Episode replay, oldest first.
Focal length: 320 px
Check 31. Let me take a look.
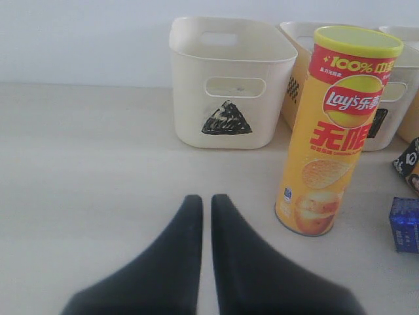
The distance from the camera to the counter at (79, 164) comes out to 42.3 cm.
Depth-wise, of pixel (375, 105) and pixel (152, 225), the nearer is pixel (375, 105).
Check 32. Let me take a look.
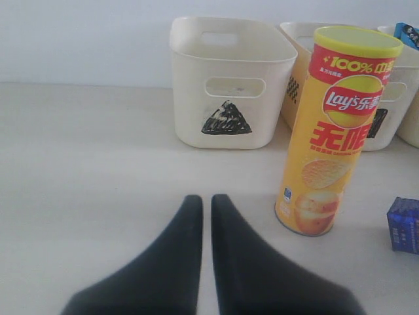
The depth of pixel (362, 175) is 45.0 cm.
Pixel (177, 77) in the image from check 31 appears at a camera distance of 41.3 cm.
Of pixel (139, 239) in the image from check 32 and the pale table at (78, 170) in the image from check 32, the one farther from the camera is the pale table at (78, 170) in the image from check 32.
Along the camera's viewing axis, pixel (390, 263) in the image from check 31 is 32.6 cm out.
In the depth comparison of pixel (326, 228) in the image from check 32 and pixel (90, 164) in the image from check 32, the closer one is pixel (326, 228) in the image from check 32.
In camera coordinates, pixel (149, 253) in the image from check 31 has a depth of 7.5 cm.
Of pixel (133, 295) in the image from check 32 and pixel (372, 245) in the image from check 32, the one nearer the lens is pixel (133, 295) in the image from check 32.
